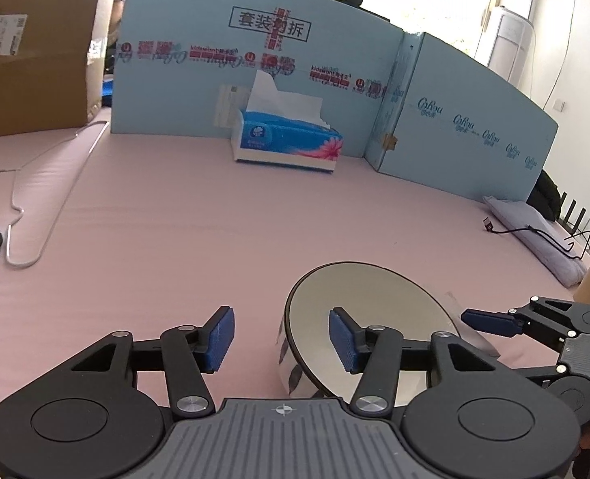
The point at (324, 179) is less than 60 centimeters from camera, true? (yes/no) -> Yes
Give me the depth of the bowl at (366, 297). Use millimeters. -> Approximately 183 millimeters
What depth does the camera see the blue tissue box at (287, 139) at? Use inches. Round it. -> Approximately 16 inches
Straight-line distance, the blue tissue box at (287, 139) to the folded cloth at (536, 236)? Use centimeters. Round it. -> Approximately 52 centimeters
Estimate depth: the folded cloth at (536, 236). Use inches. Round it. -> Approximately 19 inches
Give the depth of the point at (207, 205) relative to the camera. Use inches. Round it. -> Approximately 12 inches
